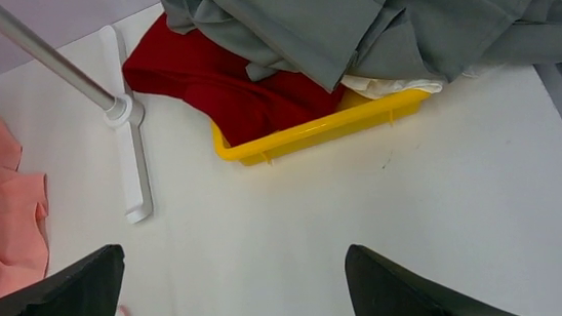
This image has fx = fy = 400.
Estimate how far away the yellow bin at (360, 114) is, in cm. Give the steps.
Physical size ≈ 23.2 cm
Edges: (216, 149), (428, 97)
Apparent size = √((428 - 216)² + (149 - 97)²) = 218 px
Distance from the camera = focal length × physical size / apparent size = 400 × 23.2 / 218 = 42.6 cm
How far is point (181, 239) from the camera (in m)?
0.51
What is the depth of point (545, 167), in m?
0.39
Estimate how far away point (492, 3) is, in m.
0.34
